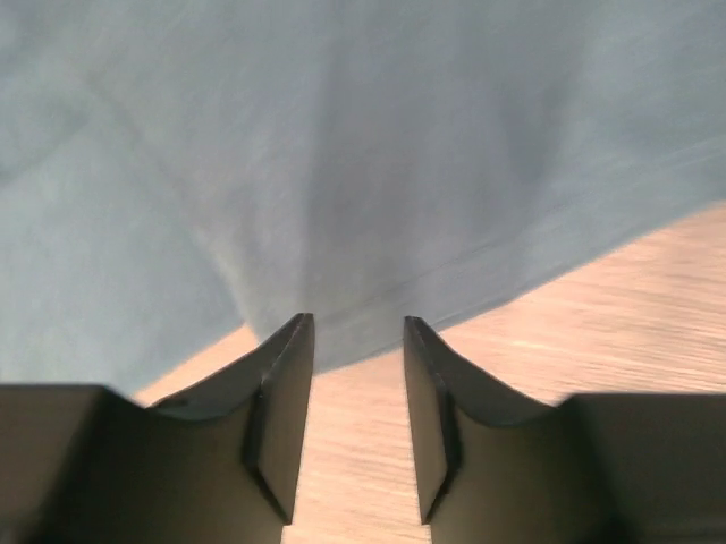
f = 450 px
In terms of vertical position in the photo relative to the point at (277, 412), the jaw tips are further up.
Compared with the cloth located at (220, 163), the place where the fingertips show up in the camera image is lower.
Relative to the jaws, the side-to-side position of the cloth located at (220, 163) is 5.6 centimetres left.
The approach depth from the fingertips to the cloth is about 6.6 centimetres.
